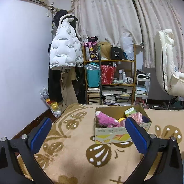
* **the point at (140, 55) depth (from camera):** 116.0 cm
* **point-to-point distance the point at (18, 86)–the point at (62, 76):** 60.1 cm
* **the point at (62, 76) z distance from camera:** 108.0 cm
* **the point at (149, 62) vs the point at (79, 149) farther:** the point at (149, 62)
